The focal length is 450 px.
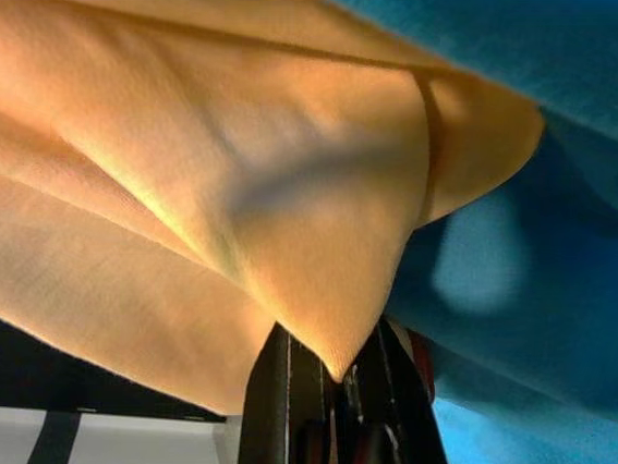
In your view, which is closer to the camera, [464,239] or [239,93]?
[239,93]

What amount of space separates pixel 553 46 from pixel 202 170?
53mm

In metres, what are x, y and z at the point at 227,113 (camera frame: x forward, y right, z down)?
(0.068, -0.013, -0.018)

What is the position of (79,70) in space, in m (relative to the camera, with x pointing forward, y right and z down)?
(0.061, -0.033, -0.023)

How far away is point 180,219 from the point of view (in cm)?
6.7

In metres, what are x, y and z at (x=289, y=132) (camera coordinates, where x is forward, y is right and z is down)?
(0.070, -0.003, -0.016)

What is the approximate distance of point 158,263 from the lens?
0.088 m

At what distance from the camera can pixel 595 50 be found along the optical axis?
6.1 cm

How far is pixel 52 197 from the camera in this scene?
0.074m

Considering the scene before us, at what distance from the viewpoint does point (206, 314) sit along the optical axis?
0.093m

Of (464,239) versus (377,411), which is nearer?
(377,411)

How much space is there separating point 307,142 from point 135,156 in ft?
0.087

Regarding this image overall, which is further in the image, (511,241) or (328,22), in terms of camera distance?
(511,241)

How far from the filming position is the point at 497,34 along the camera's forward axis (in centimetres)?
6.2

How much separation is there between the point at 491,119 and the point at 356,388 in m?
0.050

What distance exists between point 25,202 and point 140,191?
0.086ft

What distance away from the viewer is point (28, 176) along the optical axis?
0.070 meters

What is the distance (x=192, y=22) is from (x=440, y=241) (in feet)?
0.207

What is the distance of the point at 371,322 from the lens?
0.075m

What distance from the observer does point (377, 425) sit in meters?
0.069
